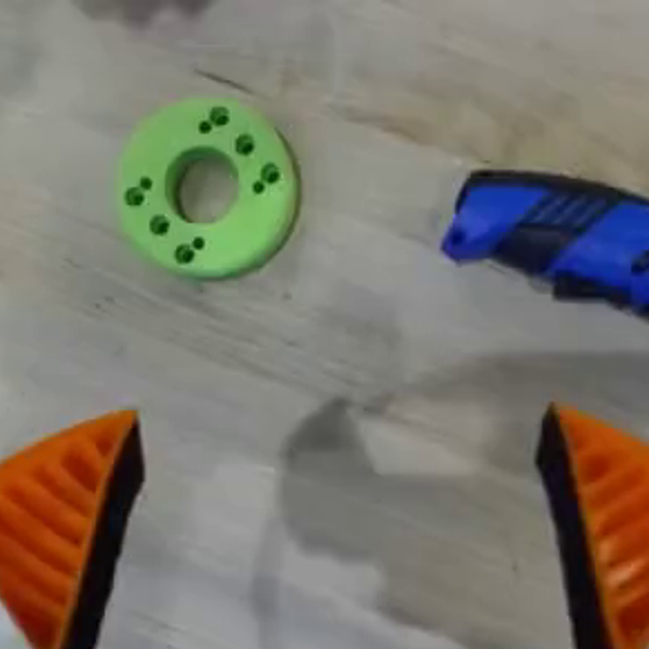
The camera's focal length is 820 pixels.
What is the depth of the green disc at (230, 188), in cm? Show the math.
Real size ≈ 9.0 cm
Endpoints: (117, 188), (297, 188)
Size in pixels = 297 − 117 = 180 px
Distance from the camera = focal length × real size / size in pixels = 820 × 9.0 / 180 = 41.0 cm
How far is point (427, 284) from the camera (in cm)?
40.6
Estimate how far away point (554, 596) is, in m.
0.400
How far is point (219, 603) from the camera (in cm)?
41.9
